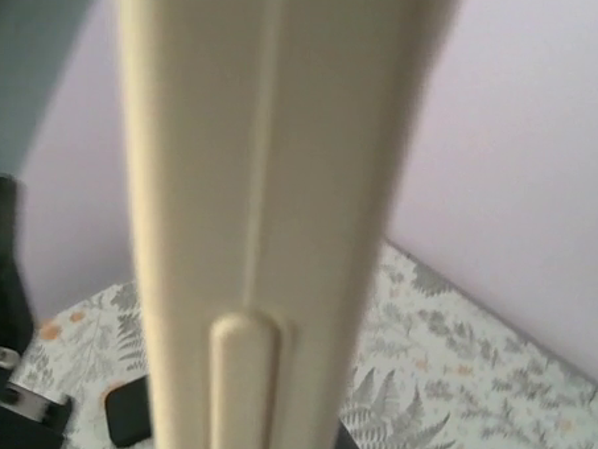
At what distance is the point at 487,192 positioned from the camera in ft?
1.733

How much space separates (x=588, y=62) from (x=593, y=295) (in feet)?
0.634

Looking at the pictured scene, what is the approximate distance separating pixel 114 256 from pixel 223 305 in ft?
2.779

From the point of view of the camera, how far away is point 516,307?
57.0 centimetres

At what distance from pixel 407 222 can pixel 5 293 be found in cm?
58.6

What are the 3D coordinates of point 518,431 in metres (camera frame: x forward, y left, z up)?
(0.491, -0.186, -0.177)

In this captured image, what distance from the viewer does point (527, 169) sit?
1.547ft

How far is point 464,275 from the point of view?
2.046 feet

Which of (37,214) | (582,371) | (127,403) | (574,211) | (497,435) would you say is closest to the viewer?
(574,211)

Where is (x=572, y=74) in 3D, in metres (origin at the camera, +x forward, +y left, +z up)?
(0.394, -0.182, 0.100)

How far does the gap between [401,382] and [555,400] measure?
0.439 ft

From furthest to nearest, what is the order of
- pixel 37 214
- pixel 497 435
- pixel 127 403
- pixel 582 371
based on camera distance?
1. pixel 37 214
2. pixel 127 403
3. pixel 582 371
4. pixel 497 435

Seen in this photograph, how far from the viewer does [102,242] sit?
32.44 inches

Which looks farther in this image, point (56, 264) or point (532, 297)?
point (56, 264)

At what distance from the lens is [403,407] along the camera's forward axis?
533 millimetres

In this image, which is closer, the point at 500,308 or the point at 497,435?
the point at 497,435

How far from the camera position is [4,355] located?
14.2 cm

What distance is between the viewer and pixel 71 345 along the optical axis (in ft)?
2.295

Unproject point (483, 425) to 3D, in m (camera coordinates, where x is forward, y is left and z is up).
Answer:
(0.502, -0.161, -0.176)

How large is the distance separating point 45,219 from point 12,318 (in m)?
0.688

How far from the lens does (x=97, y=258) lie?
0.829m

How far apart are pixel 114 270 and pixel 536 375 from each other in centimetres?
60.0
